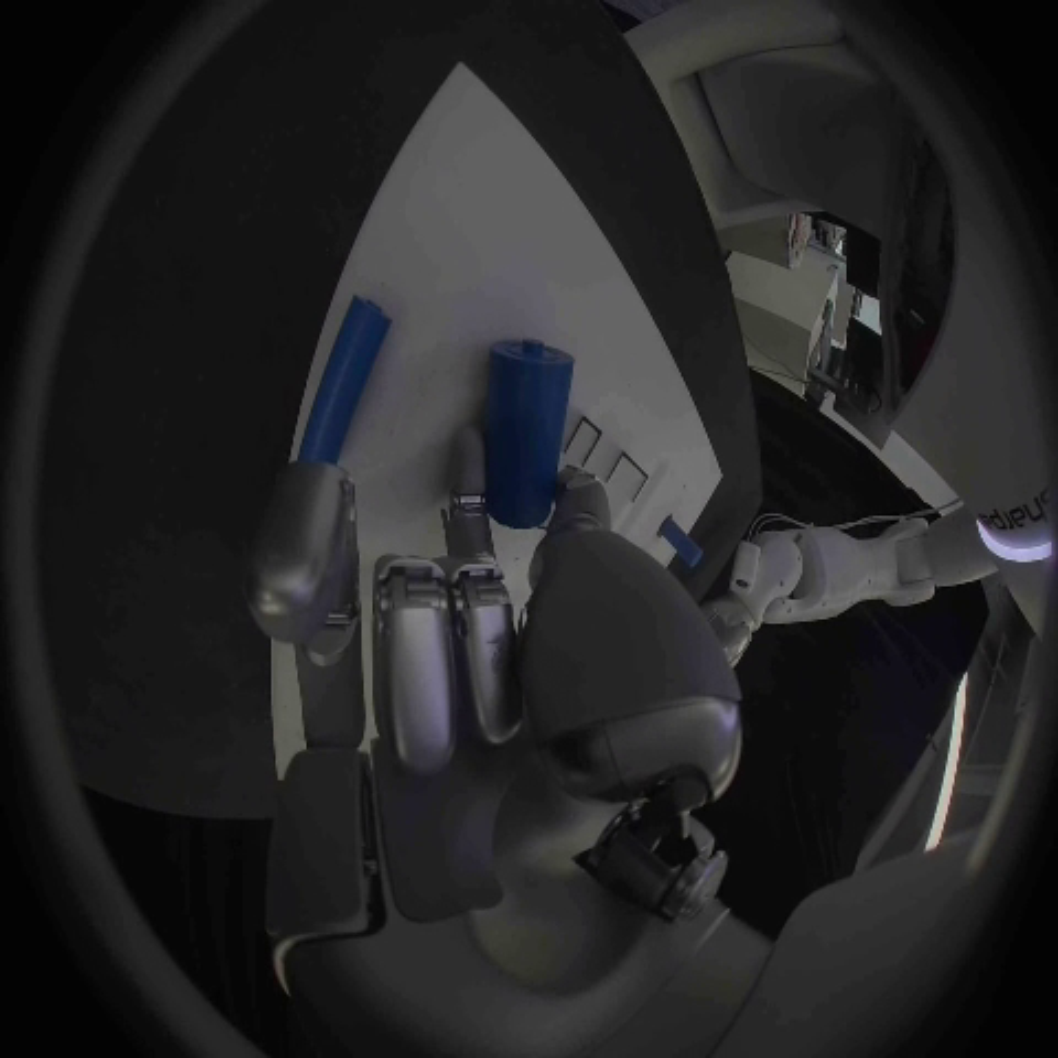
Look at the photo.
The width across the cylinder works out to 3 cm.
From the lens, the cylinder is about 11 cm away.
